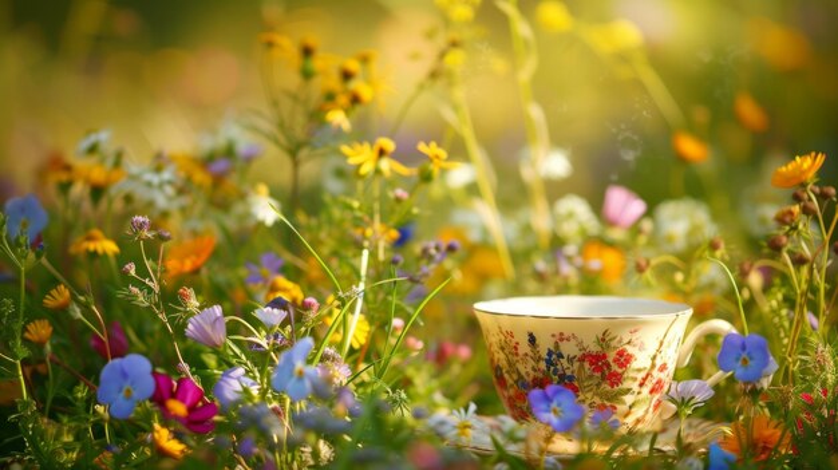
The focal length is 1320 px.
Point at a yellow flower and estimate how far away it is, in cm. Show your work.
Location: (374, 157)
Opposite edges: (340, 149), (412, 170)
Span in pixels = √((412 − 340)² + (170 − 149)²) = 75 px
True span ≈ 3.4 cm
Depth = focal length × true span / span in pixels = 1320 × 3.4 / 75 = 59.8 cm
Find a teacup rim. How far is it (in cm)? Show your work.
Location: (585, 297)
Opposite edges: (473, 305), (690, 308)
Span in pixels = √((690 − 473)² + (308 − 305)²) = 217 px
True span ≈ 10.0 cm
Depth = focal length × true span / span in pixels = 1320 × 10.0 / 217 = 60.8 cm
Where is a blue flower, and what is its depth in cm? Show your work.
Location: (296, 371)
Opposite edges: (291, 398), (304, 338)
Span in pixels = √((304 − 291)² + (398 − 338)²) = 61 px
True span ≈ 2.3 cm
Depth = focal length × true span / span in pixels = 1320 × 2.3 / 61 = 49.8 cm
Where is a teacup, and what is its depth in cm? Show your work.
Location: (592, 350)
Opposite edges: (487, 344), (723, 374)
Span in pixels = √((723 − 487)² + (374 − 344)²) = 238 px
True span ≈ 10.3 cm
Depth = focal length × true span / span in pixels = 1320 × 10.3 / 238 = 57.1 cm
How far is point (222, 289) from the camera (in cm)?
67.9
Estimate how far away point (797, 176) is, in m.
0.560
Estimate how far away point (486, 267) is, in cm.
80.5
